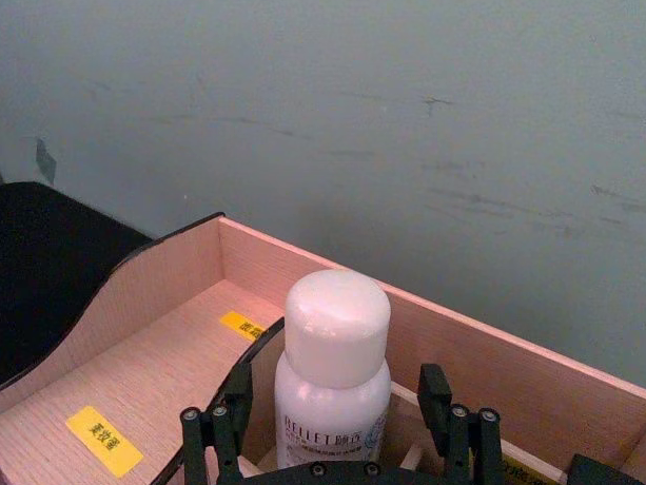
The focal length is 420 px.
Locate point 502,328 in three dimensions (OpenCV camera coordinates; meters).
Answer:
(0.135, 0.065, 0.312)

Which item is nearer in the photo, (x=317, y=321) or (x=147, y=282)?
(x=317, y=321)

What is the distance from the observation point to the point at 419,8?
254mm

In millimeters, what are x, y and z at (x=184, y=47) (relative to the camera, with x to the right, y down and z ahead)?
(-127, -179, 378)

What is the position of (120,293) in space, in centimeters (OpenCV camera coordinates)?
(-12.5, 3.2, 25.3)

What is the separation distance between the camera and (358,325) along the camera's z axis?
127 millimetres

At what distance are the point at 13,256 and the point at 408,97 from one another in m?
0.50

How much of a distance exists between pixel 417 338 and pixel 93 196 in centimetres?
55.3

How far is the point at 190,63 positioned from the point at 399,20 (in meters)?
0.21

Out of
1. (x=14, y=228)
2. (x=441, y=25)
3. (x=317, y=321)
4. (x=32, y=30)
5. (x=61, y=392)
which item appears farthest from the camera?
(x=14, y=228)

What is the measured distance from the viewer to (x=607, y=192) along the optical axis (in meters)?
0.24

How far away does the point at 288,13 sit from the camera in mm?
305

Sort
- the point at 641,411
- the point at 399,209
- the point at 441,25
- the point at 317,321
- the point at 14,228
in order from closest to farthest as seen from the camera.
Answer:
1. the point at 317,321
2. the point at 641,411
3. the point at 441,25
4. the point at 399,209
5. the point at 14,228

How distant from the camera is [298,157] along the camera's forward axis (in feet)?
1.17

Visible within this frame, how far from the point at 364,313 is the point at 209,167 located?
34.0cm

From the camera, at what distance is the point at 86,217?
58.7 centimetres

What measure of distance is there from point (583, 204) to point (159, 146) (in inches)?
16.05

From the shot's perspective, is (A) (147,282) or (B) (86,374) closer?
(B) (86,374)

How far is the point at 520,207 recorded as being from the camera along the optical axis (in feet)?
0.89

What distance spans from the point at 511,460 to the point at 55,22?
603mm

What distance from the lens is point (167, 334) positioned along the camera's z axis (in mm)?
271

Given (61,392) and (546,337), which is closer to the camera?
(61,392)

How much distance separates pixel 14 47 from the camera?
55.4cm
